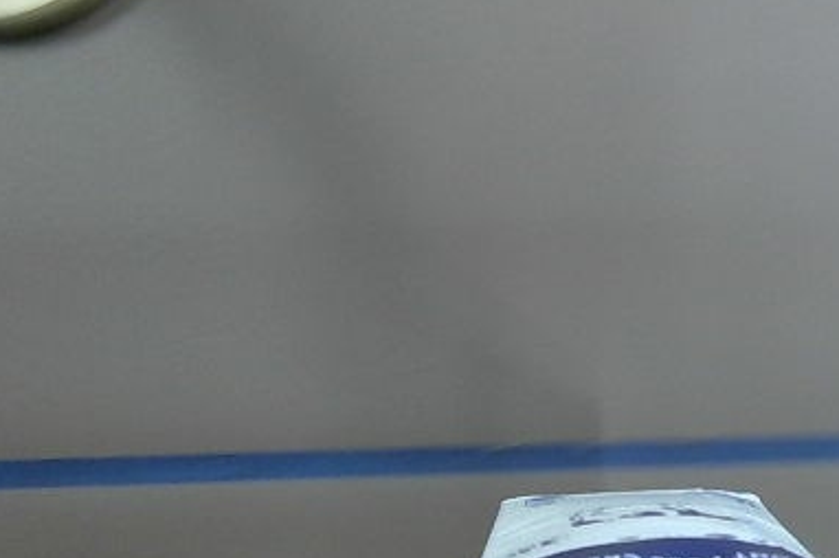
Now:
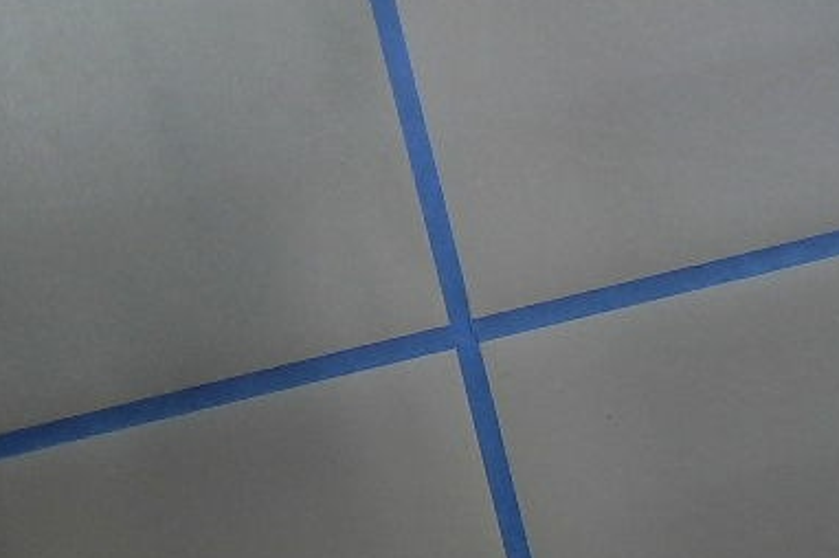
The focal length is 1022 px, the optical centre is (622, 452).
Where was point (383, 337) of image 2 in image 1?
out of view
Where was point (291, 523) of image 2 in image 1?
out of view
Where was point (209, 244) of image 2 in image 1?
out of view
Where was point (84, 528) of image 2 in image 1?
out of view
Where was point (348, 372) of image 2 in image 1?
out of view
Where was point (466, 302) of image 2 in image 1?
out of view
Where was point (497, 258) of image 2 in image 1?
out of view
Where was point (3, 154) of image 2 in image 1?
out of view
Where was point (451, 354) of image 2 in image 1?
out of view
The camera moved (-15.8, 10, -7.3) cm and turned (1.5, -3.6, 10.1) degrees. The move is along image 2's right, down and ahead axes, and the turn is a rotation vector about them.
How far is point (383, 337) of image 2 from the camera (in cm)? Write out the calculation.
Match in image 1: out of view, so can't triangulate
Depth ≈ 41.2 cm
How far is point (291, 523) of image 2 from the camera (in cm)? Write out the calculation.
Match in image 1: out of view, so can't triangulate
Depth ≈ 41.5 cm
